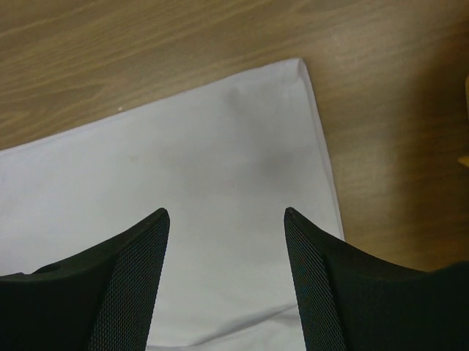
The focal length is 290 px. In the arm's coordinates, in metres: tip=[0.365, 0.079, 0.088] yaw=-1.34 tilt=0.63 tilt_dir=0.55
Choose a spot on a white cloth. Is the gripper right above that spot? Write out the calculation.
White cloth: at (225, 153)
Going straight down, the gripper lands at: (248, 178)
Error right in the picture ≈ -0.017 m
Error up in the picture ≈ 0.019 m
Picture right, in the arm's axes = (cos(yaw), sin(yaw)) = (cos(-1.34), sin(-1.34)) = (0.229, -0.973)
Picture up, in the arm's axes = (-sin(yaw), cos(yaw)) = (0.973, 0.229)
Move = error right × picture right + error up × picture up = -0.017 × (0.229, -0.973) + 0.019 × (0.973, 0.229) = (0.015, 0.021) m
Target = tip + move = (0.365, 0.079) + (0.015, 0.021) = (0.380, 0.100) m
Distance to move = √(0.015² + 0.021²) = 0.026 m
Lined up (within 0.02 m)? 0.026 ≥ 0.02, so no
